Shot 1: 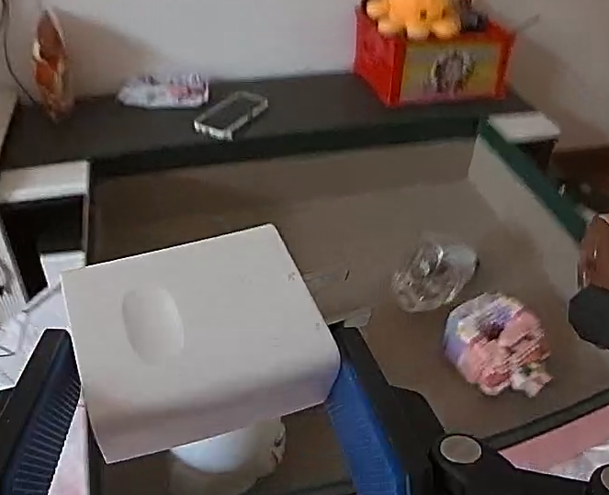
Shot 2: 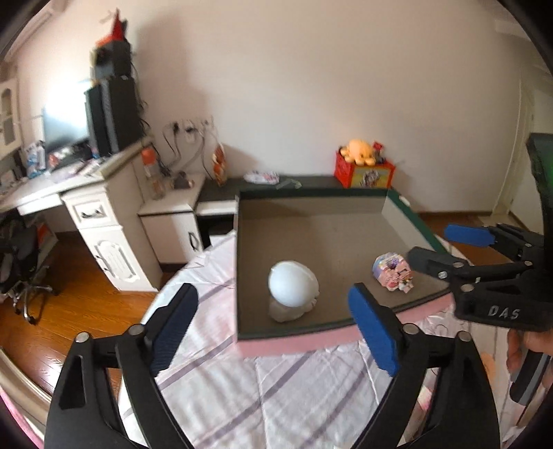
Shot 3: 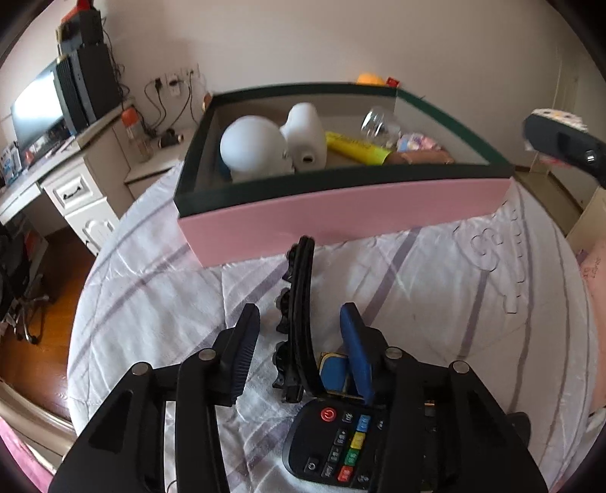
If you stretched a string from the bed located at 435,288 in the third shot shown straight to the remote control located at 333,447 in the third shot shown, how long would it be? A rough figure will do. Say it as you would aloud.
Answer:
eleven centimetres
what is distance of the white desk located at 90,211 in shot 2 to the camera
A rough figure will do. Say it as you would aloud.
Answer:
sixty-five centimetres
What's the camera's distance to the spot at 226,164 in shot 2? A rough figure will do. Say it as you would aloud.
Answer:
one hundred eighteen centimetres
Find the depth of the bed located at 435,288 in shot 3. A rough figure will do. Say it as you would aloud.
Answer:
thirteen centimetres
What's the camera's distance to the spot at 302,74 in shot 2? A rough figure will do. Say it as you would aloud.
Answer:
ninety-one centimetres
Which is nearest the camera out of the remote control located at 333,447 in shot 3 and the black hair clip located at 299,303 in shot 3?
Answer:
the remote control
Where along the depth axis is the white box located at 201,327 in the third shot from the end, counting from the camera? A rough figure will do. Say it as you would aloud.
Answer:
eleven centimetres
